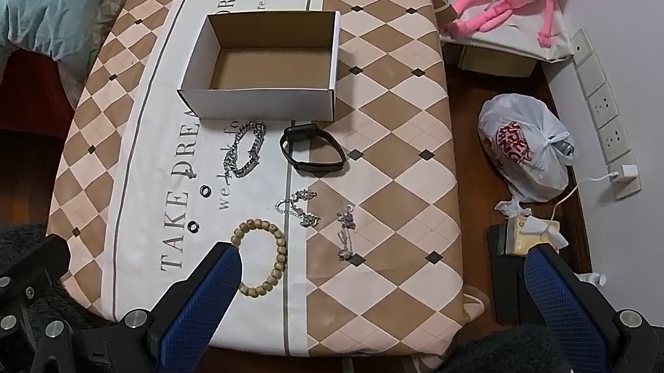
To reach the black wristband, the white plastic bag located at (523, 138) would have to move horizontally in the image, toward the left.
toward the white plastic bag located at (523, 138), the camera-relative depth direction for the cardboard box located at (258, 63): farther
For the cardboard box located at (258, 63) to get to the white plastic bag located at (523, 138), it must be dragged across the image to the right.
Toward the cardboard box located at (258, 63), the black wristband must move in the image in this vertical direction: up.
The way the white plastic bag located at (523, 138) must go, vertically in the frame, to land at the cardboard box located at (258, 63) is up.
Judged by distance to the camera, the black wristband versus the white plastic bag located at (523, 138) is closer.
